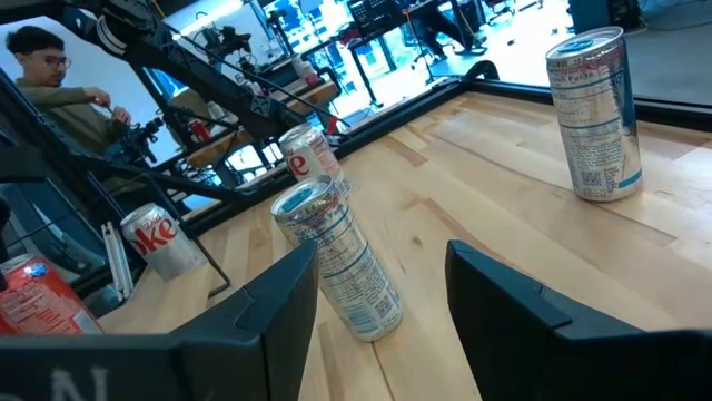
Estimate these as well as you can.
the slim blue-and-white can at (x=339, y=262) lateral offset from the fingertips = 2.3 centimeters left
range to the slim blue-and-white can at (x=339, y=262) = 26.0 centimeters
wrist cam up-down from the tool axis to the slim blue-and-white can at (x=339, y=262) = 7.7 centimeters down
